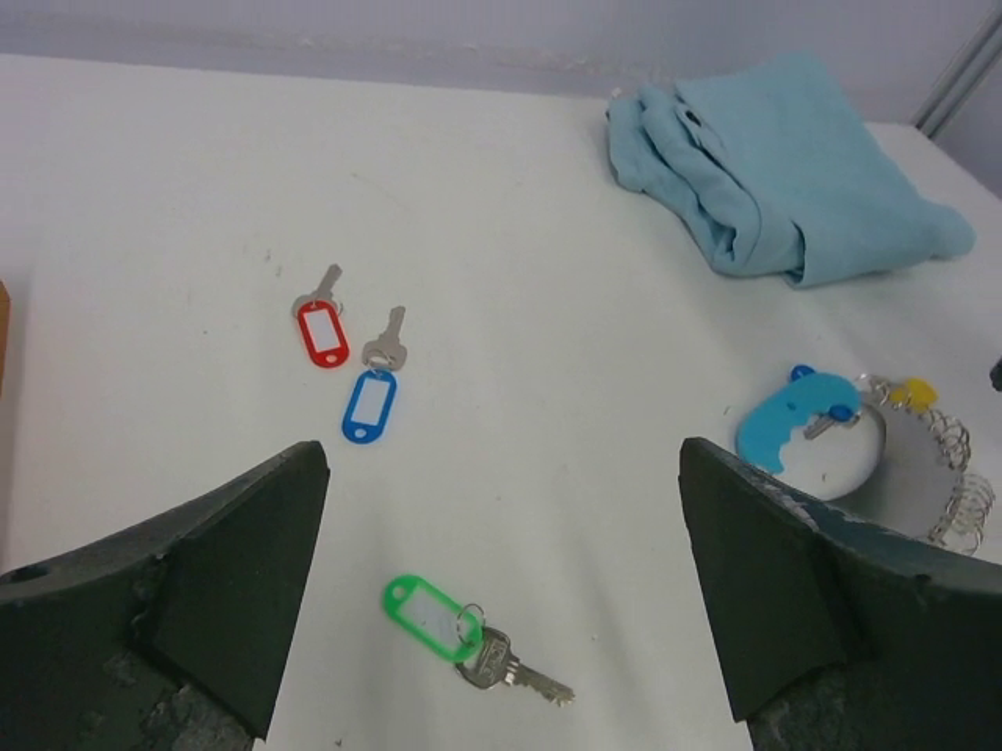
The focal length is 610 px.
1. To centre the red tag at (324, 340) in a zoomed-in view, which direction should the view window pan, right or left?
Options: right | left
left
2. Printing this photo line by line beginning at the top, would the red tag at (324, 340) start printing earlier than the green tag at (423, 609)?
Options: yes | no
yes
